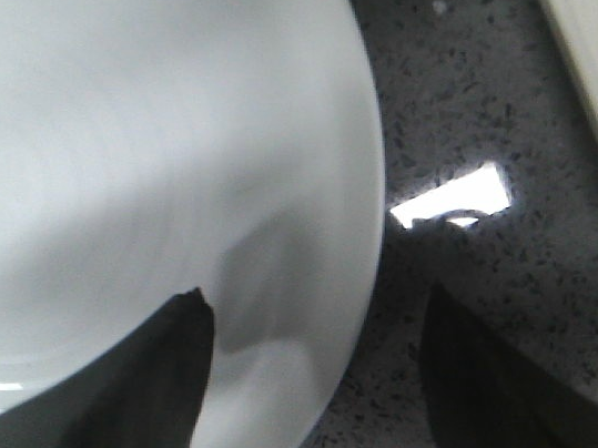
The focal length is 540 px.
> How much extra distance from the camera does the spot at x=269, y=173 have compared with the spot at x=484, y=440? (in mm) Just the number.
34
> Checking: how far is the spot at x=289, y=109 from my camera right now? (in mm) Just the number.
120
> Along the viewing direction, how far away is the spot at x=367, y=120? (in mm) Just the number.
117
> camera to the spot at x=577, y=40 distance pls
(in mm) Just the number.
108
> how about the spot at x=299, y=393, is it farther than 80 mm from the camera
Answer yes or no.
Yes.
> From this vantage point, how far off is the spot at x=11, y=233? (in mm) Just the number.
131
> Straight-line distance, the spot at x=484, y=440 to the spot at x=289, y=109? (in mm) Just the number.
75
